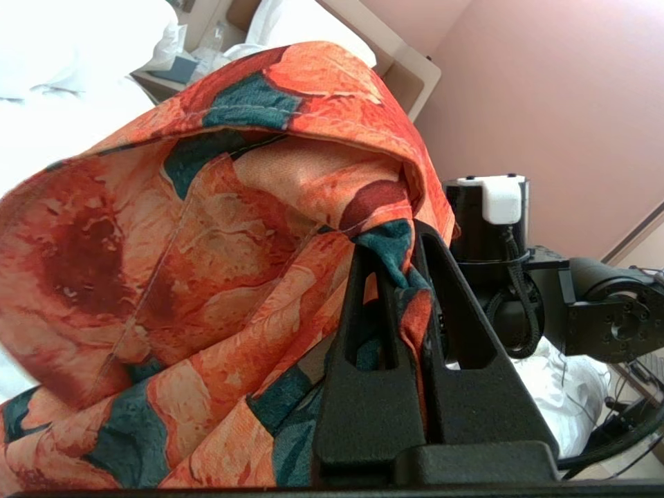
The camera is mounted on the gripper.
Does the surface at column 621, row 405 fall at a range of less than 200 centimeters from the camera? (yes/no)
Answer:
yes
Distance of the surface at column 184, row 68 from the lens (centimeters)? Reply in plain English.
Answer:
The z-distance from the camera to the surface at column 184, row 68 is 158.0 centimeters.
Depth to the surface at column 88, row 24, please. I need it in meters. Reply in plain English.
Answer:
The surface at column 88, row 24 appears at a camera distance of 0.853 meters.
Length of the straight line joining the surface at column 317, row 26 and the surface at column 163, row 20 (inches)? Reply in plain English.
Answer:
The distance of the surface at column 317, row 26 from the surface at column 163, row 20 is about 33.9 inches.
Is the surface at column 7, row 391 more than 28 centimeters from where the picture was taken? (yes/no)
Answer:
yes
